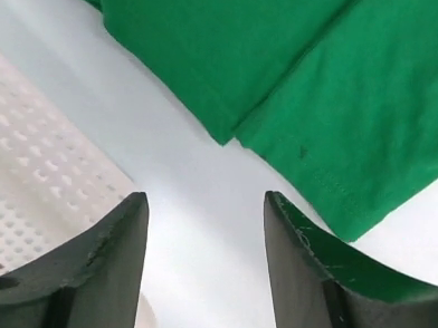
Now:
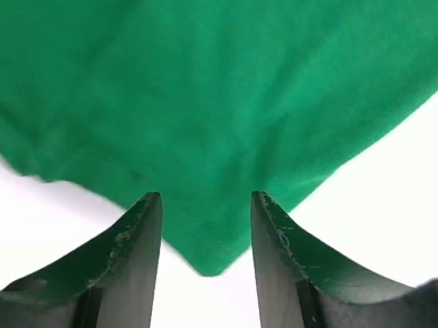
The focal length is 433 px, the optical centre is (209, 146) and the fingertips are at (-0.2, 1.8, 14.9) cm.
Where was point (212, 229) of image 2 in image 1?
[355, 199]
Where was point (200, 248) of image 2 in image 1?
[343, 215]
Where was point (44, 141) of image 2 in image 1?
[246, 118]
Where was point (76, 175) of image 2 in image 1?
[259, 147]
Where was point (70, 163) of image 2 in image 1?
[259, 137]
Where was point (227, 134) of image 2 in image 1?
[380, 122]
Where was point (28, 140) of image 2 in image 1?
[235, 116]
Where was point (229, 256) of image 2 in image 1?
[367, 224]
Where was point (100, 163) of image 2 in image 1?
[278, 140]
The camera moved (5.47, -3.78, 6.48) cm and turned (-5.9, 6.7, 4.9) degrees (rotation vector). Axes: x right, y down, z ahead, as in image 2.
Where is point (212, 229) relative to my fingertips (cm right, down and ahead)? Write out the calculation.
Match in image 1: (355, 199)
Lens distortion: small
With the camera's turn undone = (355, 199) rotated by (5.9, -6.7, -4.9) degrees = (302, 143)
Parallax in x = 302 − 212 = 90 px
Pixels from centre = 302 − 209 = 93 px
Depth = (focal length × move right − pixels from centre × move ahead) / parallax = (433 × 5.47 − 93 × 6.48) / 90 = (2368.51 − 602.64) / 90 = 1765.87 / 90 = 19.6 cm
Right of the camera = (x − centre x) × depth / focal length = (212 − 209) × 19.6 / 433 = 0.1 cm
Down from the camera = (y − centre y) × depth / focal length = (229 − 146) × 19.6 / 433 = 3.8 cm
Offset = (right, down, depth) − fingertips = (0.1, 3.8, 19.6) − (-0.2, 1.8, 14.9) = (0.3, 2.0, 4.7) cm
Would closing now pinch that exact spot? no
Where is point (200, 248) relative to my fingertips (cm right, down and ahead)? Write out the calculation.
Match in image 1: (343, 215)
Lens distortion: small
With the camera's turn undone = (343, 215) rotated by (5.9, -6.7, -4.9) degrees = (292, 159)
Parallax in x = 292 − 200 = 92 px
Pixels from centre = 292 − 209 = 83 px
Depth = (focal length × move right − pixels from centre × move ahead) / parallax = (433 × 5.47 − 83 × 6.48) / 92 = (2368.51 − 537.84) / 92 = 1830.67 / 92 = 19.9 cm
Right of the camera = (x − centre x) × depth / focal length = (200 − 209) × 19.9 / 433 = -0.4 cm
Down from the camera = (y − centre y) × depth / focal length = (248 − 146) × 19.9 / 433 = 4.7 cm
Offset = (right, down, depth) − fingertips = (-0.4, 4.7, 19.9) − (-0.2, 1.8, 14.9) = (-0.2, 2.9, 5.0) cm
Would closing now pinch that exact spot? no
